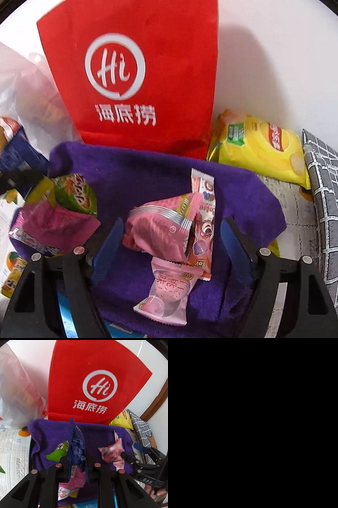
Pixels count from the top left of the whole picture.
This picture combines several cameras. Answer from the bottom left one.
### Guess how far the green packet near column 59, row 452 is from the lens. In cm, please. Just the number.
13.8

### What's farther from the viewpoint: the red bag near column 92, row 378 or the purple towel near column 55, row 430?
purple towel

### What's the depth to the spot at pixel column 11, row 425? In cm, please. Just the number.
14.2

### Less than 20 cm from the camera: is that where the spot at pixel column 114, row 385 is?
yep

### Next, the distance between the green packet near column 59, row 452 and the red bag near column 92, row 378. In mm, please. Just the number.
160

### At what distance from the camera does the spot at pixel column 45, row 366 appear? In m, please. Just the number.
0.180

